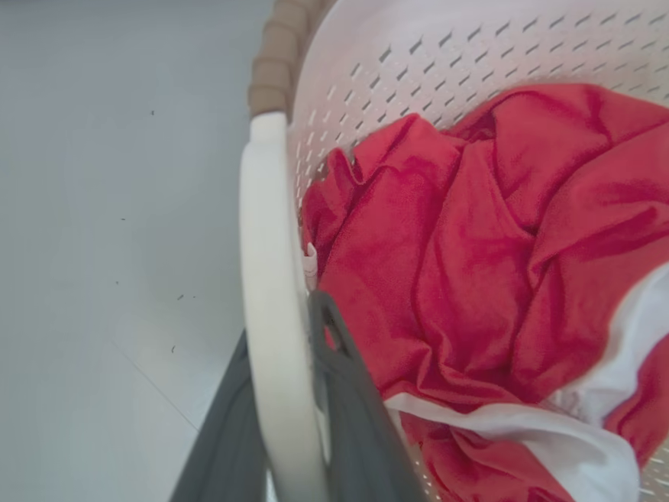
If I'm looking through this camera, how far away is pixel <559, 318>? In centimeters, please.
Approximately 16.1cm.
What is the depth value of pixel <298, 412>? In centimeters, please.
The camera is 6.2cm from pixel <298, 412>.
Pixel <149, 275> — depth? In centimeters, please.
Pixel <149, 275> sits about 20.9cm away.
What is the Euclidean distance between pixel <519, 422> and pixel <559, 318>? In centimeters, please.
Estimated: 4.6cm.
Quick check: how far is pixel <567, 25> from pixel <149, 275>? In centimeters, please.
Somewhere around 23.8cm.
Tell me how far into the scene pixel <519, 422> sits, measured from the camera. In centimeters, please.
Around 14.4cm.
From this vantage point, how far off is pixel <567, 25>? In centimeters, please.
Approximately 15.9cm.
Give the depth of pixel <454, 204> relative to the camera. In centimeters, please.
Its depth is about 18.2cm.
